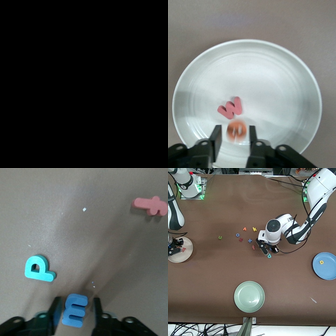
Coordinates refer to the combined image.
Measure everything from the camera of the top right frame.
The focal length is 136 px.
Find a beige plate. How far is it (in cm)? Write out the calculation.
Location: (271, 80)
Edge pixels: (173, 120), (317, 84)
Apparent size = √((317 - 173)² + (120 - 84)²) = 148 px
True size ≈ 19.3 cm
Distance from the camera = focal length × true size / apparent size = 136 × 19.3 / 148 = 17.7 cm
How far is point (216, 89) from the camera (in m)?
0.192
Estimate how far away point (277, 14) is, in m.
0.170
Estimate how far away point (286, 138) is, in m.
0.207
